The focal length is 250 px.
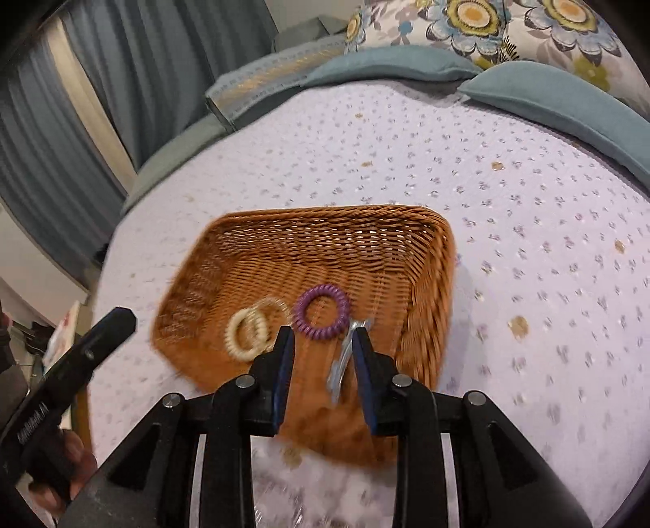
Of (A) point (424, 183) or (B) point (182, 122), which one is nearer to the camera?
(A) point (424, 183)

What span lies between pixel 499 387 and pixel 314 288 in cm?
18.3

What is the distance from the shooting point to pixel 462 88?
0.367m

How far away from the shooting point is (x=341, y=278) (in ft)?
0.802

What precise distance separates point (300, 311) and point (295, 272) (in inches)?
2.45

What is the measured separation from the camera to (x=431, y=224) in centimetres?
17.7

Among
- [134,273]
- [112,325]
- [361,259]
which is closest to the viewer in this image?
[112,325]

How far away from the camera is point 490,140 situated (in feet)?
1.022

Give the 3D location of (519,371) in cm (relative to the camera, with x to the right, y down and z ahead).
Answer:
(15.6, 8.0, 14.2)

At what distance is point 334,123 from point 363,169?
237 mm

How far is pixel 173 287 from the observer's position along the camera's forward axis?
10.24 inches

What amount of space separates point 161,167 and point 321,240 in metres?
1.307

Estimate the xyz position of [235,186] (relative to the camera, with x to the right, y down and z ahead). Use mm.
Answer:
(-185, -175, 477)

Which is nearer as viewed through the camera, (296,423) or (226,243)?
(296,423)

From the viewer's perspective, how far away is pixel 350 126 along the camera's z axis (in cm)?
48.8

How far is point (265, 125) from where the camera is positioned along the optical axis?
709mm

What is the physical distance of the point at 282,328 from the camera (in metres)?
0.114
